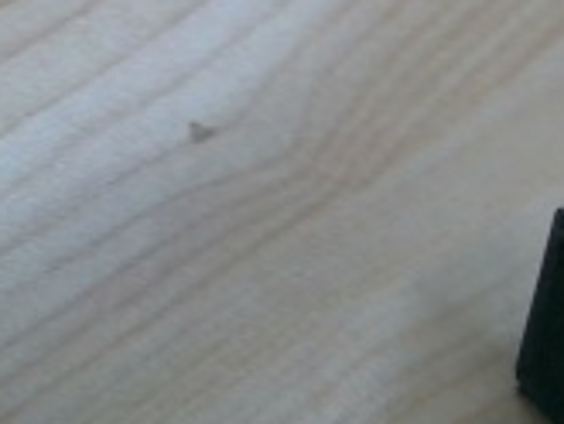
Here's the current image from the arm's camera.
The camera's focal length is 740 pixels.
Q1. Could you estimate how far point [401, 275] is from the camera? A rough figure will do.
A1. ~5 inches

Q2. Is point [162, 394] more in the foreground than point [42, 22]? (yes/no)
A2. yes

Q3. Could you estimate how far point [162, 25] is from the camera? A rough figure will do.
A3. ~5 inches

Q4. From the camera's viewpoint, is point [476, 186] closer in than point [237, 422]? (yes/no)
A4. no

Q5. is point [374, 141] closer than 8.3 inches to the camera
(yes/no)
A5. yes

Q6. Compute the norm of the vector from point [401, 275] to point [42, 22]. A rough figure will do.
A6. ~3 inches

